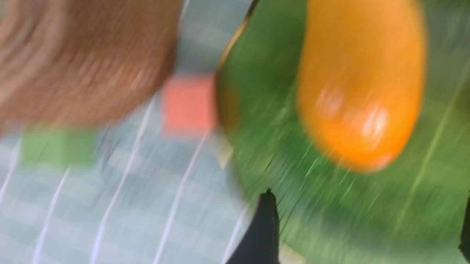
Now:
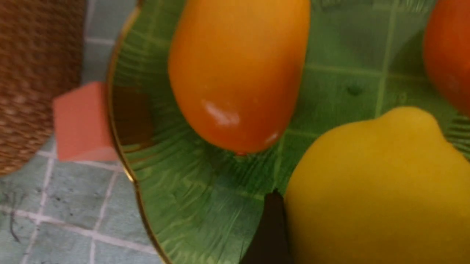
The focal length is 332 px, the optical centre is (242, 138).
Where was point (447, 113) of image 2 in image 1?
out of view
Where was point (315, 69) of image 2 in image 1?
hidden
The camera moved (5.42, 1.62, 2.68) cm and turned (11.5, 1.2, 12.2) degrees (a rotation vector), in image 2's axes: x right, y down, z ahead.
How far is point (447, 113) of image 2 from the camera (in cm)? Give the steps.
Same point in image 1: out of view, so can't triangulate
Depth by eye ≈ 18.0 cm
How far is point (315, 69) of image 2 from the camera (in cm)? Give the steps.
Same point in image 1: hidden, so can't triangulate
Depth by eye ≈ 19.8 cm
